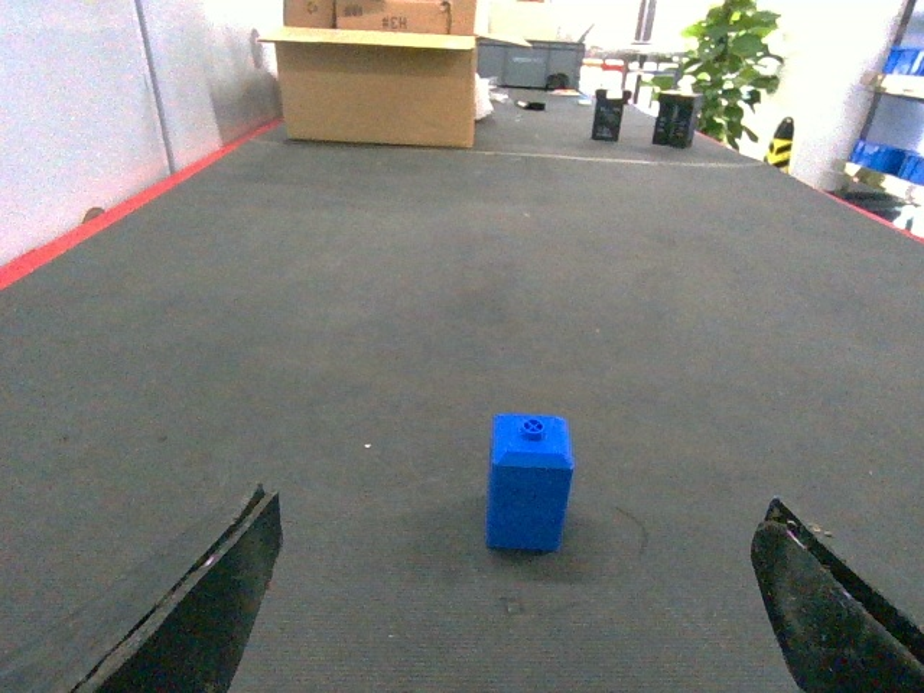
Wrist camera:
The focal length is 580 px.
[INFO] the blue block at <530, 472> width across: 0.04m
